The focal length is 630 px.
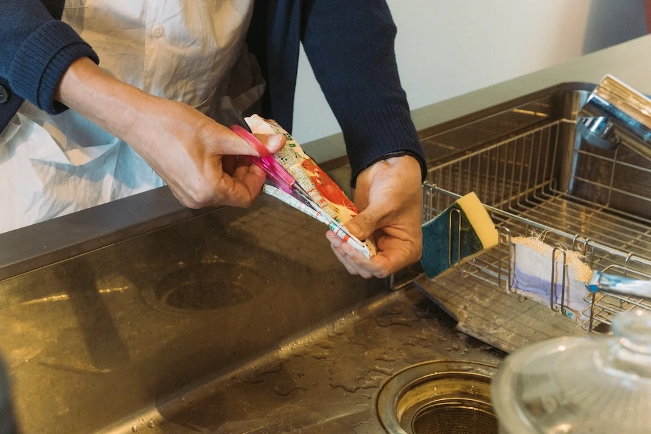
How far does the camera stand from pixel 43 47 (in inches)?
19.3

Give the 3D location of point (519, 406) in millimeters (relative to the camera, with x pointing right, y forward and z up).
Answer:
(88, 289, -86)

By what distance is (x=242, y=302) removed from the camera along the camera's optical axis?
67 cm

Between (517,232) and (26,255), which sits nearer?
(26,255)

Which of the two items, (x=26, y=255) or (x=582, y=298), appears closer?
(x=26, y=255)

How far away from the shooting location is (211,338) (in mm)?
665

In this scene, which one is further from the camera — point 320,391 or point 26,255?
point 320,391

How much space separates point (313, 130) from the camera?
1.83 m

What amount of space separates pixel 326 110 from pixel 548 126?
915mm

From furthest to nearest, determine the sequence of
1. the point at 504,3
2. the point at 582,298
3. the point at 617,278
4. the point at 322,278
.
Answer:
the point at 504,3 → the point at 322,278 → the point at 582,298 → the point at 617,278

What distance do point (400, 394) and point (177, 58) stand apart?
0.43 m

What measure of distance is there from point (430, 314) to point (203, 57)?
0.40m

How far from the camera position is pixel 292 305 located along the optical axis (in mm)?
719

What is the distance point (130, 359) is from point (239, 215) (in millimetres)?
175

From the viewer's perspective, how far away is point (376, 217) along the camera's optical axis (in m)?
0.56

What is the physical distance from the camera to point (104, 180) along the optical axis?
2.36 feet

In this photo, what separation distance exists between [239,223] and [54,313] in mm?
193

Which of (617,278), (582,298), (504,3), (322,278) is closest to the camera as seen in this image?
(617,278)

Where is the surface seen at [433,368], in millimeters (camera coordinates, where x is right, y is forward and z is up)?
(116, 681, -163)

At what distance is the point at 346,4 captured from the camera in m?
0.69

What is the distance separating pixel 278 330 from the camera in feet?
2.35

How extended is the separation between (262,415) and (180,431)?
8 centimetres

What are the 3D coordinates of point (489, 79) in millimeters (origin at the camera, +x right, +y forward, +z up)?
(546, 2107, 456)
